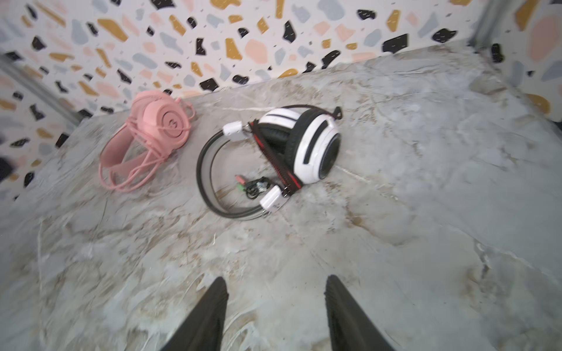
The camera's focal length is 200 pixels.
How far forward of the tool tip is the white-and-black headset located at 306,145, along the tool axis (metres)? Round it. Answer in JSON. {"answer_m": 0.18}
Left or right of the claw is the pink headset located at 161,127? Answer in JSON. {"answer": "left"}
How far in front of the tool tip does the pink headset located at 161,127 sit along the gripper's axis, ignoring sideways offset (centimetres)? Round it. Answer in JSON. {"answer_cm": 33}
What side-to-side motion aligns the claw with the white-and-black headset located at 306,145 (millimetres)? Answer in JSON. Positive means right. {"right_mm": 42}
